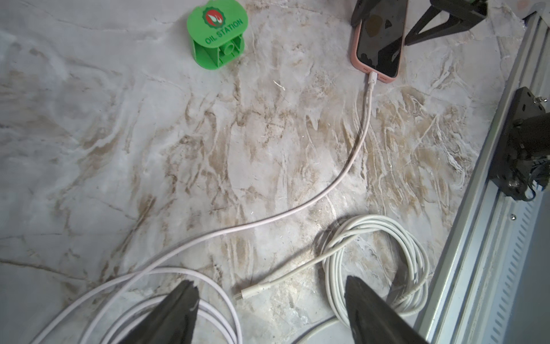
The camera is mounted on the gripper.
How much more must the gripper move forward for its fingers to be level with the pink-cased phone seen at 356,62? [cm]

23.8

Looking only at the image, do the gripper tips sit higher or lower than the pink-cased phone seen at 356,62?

lower

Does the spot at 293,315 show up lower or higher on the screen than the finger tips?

lower

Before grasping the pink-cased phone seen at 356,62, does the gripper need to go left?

no

